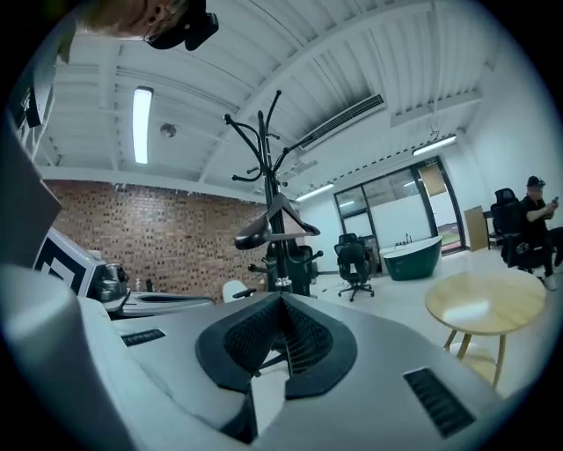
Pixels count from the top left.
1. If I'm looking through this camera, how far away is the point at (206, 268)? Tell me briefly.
4.32 m, roughly.
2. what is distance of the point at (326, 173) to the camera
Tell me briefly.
Looks like 6.72 m.
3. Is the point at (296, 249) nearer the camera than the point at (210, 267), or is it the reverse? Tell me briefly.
The point at (296, 249) is nearer the lens.
